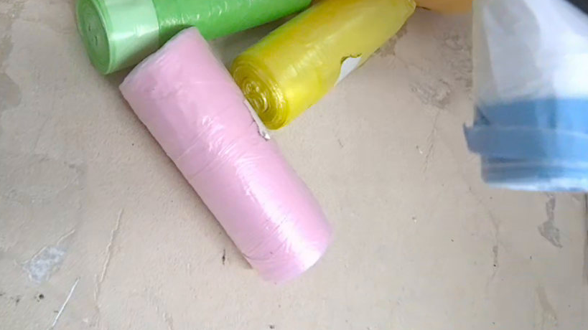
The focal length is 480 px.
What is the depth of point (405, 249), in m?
0.341
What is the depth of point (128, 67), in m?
0.259
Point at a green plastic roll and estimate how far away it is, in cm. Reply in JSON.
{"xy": [137, 7], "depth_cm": 24.6}
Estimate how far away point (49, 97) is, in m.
0.251
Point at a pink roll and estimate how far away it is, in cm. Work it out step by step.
Location: (180, 91)
Edges: (153, 53), (307, 268)
Span in the image = sqrt((307 - 153)^2 + (268 - 53)^2) = 264 px
Physical span: about 13.0 cm
Distance from the camera = focal length * physical span / span in the image = 480 * 13.0 / 264 = 23.6 cm
